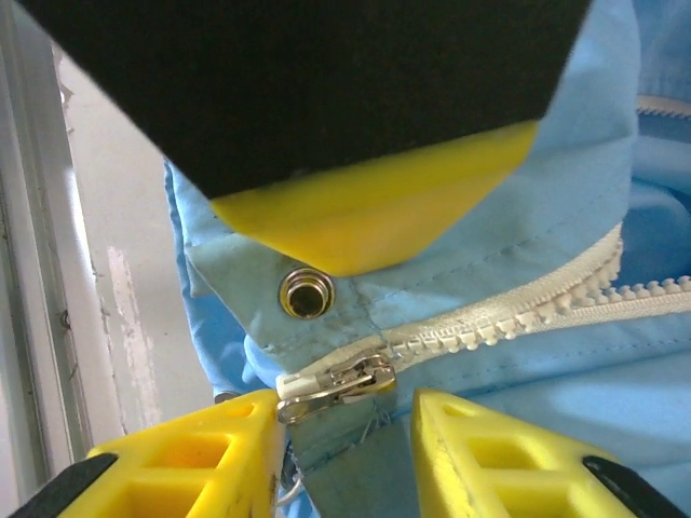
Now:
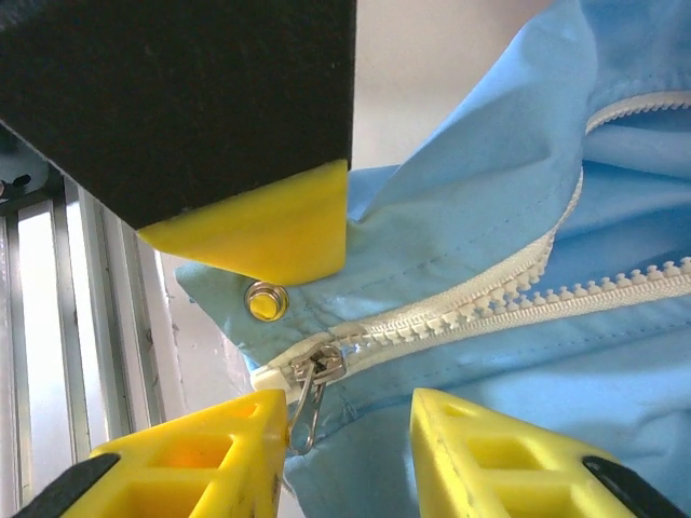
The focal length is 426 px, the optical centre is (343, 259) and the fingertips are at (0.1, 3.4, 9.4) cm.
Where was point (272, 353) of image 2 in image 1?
[307, 359]
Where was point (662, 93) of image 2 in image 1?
[651, 97]
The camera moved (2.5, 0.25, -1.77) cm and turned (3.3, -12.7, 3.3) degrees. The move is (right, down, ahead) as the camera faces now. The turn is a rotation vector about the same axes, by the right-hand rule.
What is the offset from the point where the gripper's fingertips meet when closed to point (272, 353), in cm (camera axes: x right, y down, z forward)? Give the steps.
Match in image 1: (307, 359)
Lens distortion: small
Corrected for the turn = (307, 359) rotated by (-3.3, 12.7, -3.3) degrees = (409, 385)
Parallax in x = 409 - 272 = 137 px
Pixels from centre = 409 - 343 = 66 px
Depth = (focal length * move right - pixels from centre * move ahead) / parallax = (426 * 2.5 - 66 * (-1.77)) / 137 = (1065 - (-116.82)) / 137 = 1181.82 / 137 = 8.6 cm
Right of the camera = (x - centre x) * depth / focal length = (272 - 343) * 8.6 / 426 = -1.4 cm
Down from the camera = (y - centre y) * depth / focal length = (353 - 259) * 8.6 / 426 = 1.9 cm
From the fingertips = (right, down, depth) - fingertips = (-1.4, 1.9, 8.6) - (0.1, 3.4, 9.4) = (-1.5, -1.5, -0.8) cm
If I closed now, would that point be between the fingertips? maybe
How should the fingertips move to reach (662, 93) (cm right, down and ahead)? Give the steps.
Match in image 1: (651, 97)
Lens distortion: small
Corrected for the turn = (651, 97) rotated by (-3.3, 12.7, -3.3) degrees = (802, 69)
Parallax in x = 802 - 662 = 140 px
Pixels from centre = 802 - 343 = 459 px
Depth = (focal length * move right - pixels from centre * move ahead) / parallax = (426 * 2.5 - 459 * (-1.77)) / 140 = (1065 - (-812.43)) / 140 = 1877.43 / 140 = 13.4 cm
Right of the camera ≈ 10.2 cm
Down from the camera ≈ -5.3 cm
From the fingertips = (right, down, depth) - fingertips = (10.2, -5.3, 13.4) - (0.1, 3.4, 9.4) = (10.1, -8.7, 4.0) cm
If I closed now, would that point be between the fingertips? no
